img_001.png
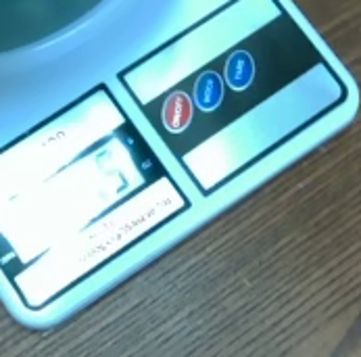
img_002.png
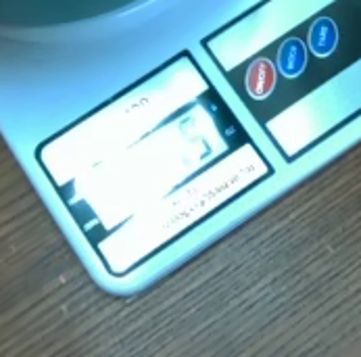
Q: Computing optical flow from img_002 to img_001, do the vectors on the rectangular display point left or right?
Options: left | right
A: left
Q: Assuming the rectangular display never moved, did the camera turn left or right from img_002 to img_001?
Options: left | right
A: right
